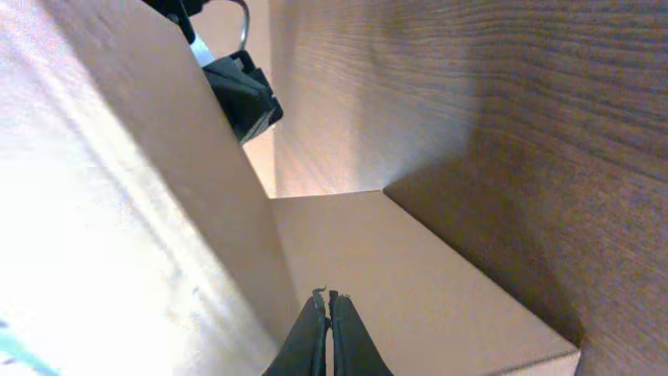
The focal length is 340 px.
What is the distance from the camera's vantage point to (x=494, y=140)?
168 mm

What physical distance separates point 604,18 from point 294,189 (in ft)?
1.97

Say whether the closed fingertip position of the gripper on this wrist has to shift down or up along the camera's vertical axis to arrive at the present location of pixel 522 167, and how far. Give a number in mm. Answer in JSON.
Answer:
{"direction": "up", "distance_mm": 44}

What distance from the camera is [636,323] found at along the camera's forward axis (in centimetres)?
11.4

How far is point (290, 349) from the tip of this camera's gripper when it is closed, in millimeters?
32

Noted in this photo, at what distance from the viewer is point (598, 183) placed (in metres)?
0.12

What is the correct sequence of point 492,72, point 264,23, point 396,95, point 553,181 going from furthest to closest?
point 264,23 > point 396,95 > point 492,72 > point 553,181

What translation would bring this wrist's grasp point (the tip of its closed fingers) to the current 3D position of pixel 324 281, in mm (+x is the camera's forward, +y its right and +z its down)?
(70, -3, 11)

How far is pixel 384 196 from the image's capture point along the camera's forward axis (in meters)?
0.28

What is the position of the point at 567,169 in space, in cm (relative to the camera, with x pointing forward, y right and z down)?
(13.3, 9.3, -0.7)

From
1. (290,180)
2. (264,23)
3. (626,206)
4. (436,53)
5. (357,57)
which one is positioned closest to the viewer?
(626,206)

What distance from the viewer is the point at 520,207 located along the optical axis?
0.511 ft

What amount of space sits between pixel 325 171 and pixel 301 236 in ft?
0.86

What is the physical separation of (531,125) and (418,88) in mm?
97

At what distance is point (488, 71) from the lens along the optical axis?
0.17 m

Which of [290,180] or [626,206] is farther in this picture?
[290,180]

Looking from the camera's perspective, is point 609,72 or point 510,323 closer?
point 609,72

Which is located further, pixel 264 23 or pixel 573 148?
pixel 264 23

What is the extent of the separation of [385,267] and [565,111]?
0.351ft

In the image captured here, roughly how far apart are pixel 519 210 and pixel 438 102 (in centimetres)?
8.4

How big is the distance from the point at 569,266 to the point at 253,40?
868mm

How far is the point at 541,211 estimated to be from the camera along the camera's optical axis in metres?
0.15

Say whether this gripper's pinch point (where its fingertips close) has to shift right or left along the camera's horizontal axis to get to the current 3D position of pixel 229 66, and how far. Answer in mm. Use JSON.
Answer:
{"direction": "left", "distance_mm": 77}

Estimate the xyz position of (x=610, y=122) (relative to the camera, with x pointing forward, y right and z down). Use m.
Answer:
(0.116, 0.097, -0.022)

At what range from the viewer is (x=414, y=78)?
232 millimetres

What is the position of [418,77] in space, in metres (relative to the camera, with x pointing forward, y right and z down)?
(0.228, 0.059, -0.073)

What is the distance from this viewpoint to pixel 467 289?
0.535 feet
